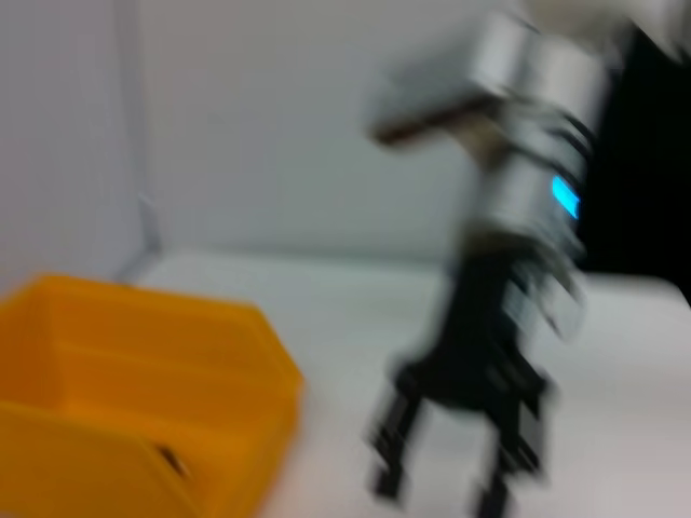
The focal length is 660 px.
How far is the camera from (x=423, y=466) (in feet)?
1.576

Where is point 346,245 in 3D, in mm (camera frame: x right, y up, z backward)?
(10, 20, -805)

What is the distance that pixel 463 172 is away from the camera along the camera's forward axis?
0.742 m

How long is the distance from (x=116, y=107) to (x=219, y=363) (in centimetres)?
36.8

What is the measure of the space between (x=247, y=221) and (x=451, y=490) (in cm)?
44.7

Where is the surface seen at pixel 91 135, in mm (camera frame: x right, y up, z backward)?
(-251, 129, -675)

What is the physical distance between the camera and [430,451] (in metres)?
0.494

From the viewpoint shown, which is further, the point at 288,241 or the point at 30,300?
the point at 288,241

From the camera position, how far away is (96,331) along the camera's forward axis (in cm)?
50.8

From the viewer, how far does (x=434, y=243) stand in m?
0.789

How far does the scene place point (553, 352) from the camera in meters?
0.605

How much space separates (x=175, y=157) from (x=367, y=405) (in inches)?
15.78

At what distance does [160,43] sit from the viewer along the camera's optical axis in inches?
28.36

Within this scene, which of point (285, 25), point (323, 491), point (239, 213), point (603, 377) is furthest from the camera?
point (239, 213)

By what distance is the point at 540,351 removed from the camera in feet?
1.987

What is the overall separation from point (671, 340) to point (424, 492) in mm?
308

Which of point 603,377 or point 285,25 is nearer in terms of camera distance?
point 603,377

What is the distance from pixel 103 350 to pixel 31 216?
0.166 metres

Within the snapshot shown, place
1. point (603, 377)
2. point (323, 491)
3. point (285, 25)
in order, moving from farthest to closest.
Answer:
point (285, 25)
point (603, 377)
point (323, 491)

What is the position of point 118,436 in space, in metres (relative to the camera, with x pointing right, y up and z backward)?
(-0.116, -0.093, -0.351)

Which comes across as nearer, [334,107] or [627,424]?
[627,424]

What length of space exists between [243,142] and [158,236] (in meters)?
0.173

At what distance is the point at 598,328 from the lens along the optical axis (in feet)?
2.097
